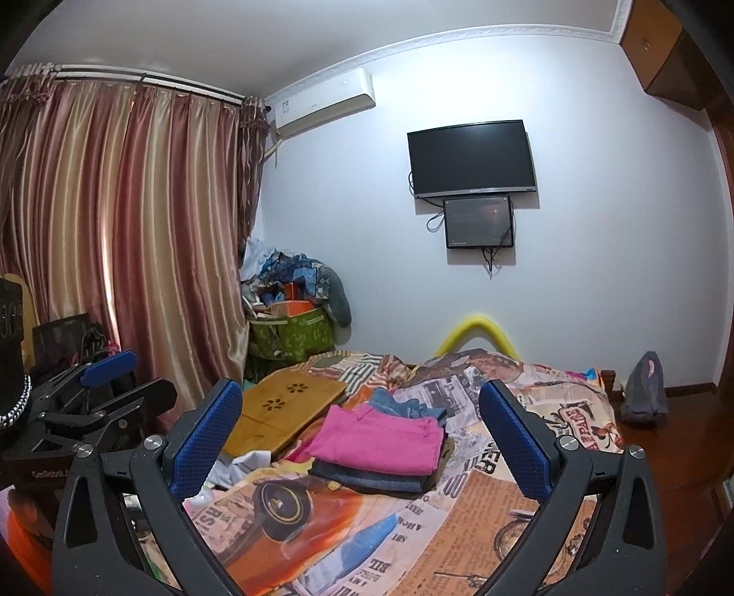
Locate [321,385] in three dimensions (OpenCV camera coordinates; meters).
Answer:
(-0.139, 0.306, 1.034)

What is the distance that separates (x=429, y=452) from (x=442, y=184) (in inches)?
56.55

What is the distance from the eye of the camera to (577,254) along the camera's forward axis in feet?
4.02

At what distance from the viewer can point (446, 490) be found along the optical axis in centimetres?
40.1

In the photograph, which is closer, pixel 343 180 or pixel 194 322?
pixel 194 322

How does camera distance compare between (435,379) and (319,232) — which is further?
(319,232)

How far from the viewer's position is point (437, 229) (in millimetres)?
1610

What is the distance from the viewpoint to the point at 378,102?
5.239ft

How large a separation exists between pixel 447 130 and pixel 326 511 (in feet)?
5.86

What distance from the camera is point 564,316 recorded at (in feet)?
4.34

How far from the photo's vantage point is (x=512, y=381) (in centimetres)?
75.8

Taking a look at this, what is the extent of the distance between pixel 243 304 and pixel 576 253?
215.3 centimetres

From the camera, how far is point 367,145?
171.1cm

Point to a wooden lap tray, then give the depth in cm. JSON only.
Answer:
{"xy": [285, 413], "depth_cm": 84.7}

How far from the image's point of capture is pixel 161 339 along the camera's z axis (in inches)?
52.53

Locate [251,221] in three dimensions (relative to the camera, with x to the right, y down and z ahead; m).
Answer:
(-0.873, -0.673, 2.134)

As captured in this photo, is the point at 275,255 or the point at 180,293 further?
the point at 275,255

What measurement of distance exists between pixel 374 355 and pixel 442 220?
896 millimetres
